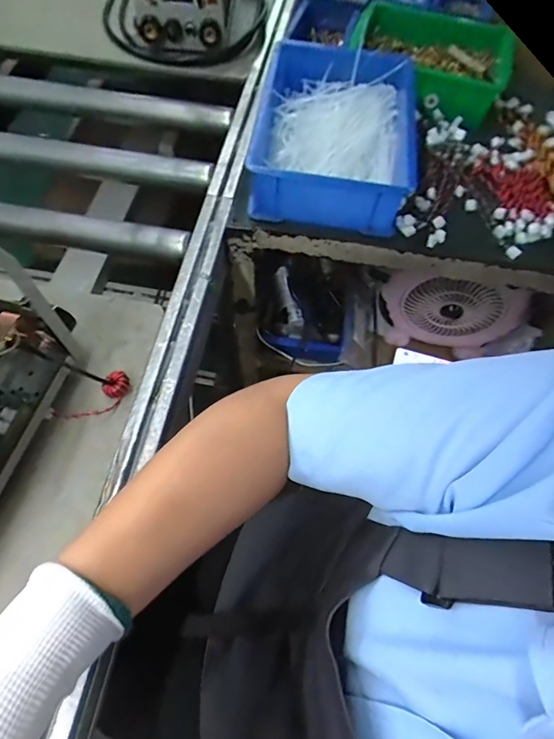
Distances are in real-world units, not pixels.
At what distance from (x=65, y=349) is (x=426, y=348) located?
762 millimetres

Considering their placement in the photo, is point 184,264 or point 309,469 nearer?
point 309,469

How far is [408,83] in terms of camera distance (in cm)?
61.9

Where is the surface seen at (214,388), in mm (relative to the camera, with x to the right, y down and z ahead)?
(-175, 53, 1204)

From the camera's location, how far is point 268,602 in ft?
1.524

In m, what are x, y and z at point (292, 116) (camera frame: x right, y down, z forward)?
(0.023, -0.375, 0.636)

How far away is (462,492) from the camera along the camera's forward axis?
20.5 centimetres

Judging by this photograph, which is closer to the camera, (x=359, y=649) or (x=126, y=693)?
(x=359, y=649)

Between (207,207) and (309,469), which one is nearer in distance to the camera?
(309,469)

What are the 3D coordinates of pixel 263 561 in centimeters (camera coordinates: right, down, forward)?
(-1.5, 21.7, 48.5)

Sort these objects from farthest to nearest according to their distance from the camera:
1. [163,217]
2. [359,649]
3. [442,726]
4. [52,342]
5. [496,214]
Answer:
[163,217] → [496,214] → [52,342] → [359,649] → [442,726]

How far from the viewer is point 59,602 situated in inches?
7.21

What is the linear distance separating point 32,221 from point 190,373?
34.1 centimetres

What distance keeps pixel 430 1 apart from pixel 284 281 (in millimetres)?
556

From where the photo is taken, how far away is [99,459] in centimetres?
44.0

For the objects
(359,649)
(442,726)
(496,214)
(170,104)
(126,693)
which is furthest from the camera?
(170,104)

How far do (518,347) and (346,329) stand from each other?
1.273 ft

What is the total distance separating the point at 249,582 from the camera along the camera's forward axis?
487mm

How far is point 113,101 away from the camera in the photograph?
31.52 inches

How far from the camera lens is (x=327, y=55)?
24.50 inches

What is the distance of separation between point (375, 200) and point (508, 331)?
534mm

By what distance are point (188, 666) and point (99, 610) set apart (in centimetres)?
43.6

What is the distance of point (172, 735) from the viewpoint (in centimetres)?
54.4
